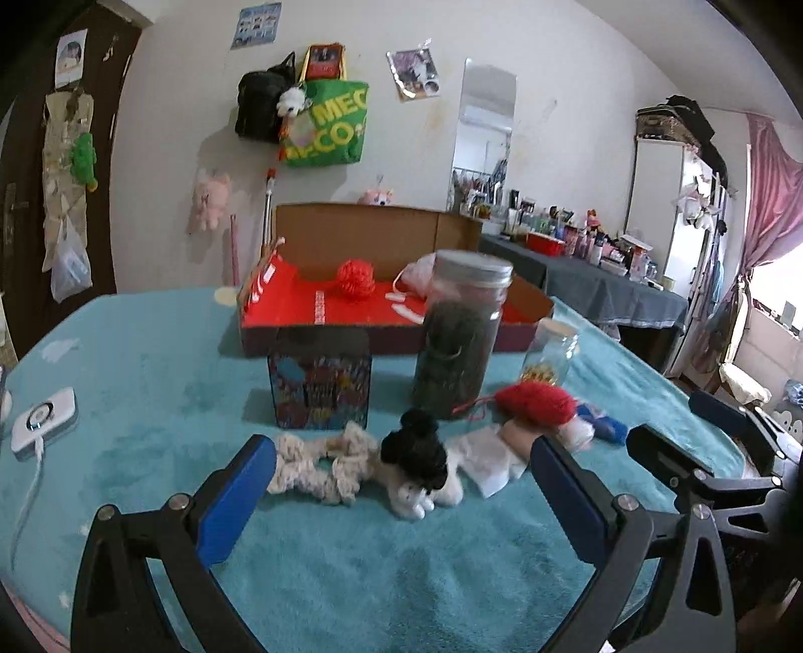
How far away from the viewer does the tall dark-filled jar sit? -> Roughly 0.209 metres from the viewpoint.
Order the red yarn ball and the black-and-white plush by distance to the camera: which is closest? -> The closer one is the black-and-white plush.
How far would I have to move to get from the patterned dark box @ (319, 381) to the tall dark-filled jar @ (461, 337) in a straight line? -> I'd say 0.100 metres.
